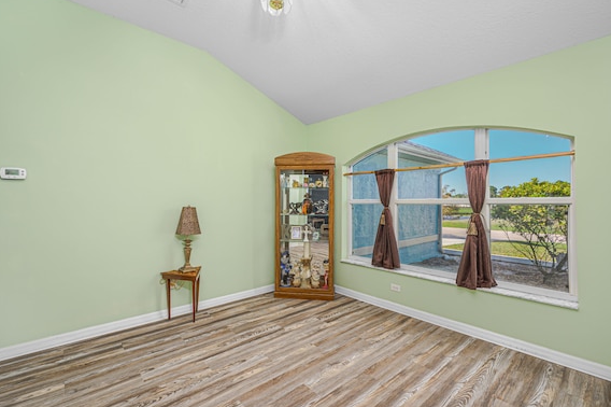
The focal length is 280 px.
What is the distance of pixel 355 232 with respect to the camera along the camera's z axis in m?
4.25

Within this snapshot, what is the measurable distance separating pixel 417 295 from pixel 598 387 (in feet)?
4.85

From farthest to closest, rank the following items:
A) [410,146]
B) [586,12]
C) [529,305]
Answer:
[410,146]
[529,305]
[586,12]

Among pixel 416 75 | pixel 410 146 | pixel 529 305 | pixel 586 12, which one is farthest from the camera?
pixel 410 146

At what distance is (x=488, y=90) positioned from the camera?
9.02 feet

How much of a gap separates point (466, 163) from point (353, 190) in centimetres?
164

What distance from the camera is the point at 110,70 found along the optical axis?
2.87 meters

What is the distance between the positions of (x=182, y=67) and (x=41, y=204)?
6.73 ft

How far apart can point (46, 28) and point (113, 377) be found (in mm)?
3132

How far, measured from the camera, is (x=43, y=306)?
2.57 metres

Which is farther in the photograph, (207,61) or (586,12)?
(207,61)

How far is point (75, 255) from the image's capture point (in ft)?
8.92

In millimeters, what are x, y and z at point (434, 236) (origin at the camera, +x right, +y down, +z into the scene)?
(1578, 399, 3484)

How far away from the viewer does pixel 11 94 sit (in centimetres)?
241

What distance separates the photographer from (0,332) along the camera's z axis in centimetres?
240

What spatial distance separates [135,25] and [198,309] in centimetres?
332

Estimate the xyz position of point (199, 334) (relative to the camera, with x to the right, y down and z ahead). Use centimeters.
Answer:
(-108, 133, 289)

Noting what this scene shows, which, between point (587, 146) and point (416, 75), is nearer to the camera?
point (587, 146)

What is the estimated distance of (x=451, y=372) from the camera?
2.29 metres

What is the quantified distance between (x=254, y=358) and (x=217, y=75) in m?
3.30

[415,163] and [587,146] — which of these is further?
[415,163]

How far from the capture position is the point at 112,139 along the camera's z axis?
9.51 ft

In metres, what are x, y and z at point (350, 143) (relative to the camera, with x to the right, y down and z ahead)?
(0.64, -0.86, 4.03)
